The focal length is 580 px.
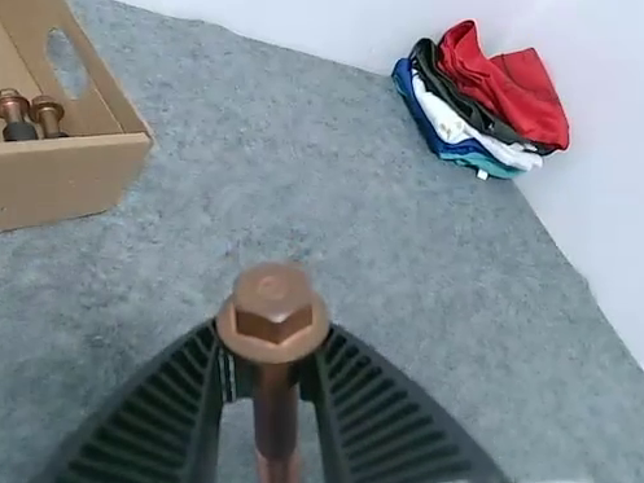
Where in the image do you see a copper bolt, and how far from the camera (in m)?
[272,363], 0.110 m

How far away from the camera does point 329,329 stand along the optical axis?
0.387 feet

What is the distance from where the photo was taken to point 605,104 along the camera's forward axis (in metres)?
0.67

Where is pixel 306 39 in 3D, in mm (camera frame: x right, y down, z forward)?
(-17, -216, 620)

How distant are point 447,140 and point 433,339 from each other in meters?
0.27

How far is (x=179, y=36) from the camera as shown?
20.10 inches

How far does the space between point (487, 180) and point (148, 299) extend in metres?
0.49

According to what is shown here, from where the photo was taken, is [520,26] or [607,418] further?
[520,26]

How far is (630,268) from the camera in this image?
0.66 metres

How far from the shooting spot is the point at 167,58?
18.97 inches

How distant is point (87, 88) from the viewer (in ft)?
1.13

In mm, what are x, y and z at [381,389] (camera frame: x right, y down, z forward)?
(10, 25, 100)

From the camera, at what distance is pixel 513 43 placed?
2.465ft

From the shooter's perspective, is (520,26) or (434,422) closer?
(434,422)

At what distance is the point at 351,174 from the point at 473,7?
298 mm

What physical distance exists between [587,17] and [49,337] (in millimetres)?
665

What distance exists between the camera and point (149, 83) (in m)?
0.45

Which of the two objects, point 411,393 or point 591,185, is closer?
point 411,393
